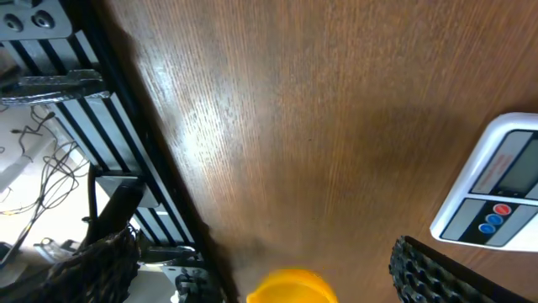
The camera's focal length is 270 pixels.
- Please say if the white scale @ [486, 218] is on the left or right of the tool. Format: JSON
- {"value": "right"}
- The white scale: still ahead of the fingertips after they advance 10 in in the direction they face? Format: JSON
- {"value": false}
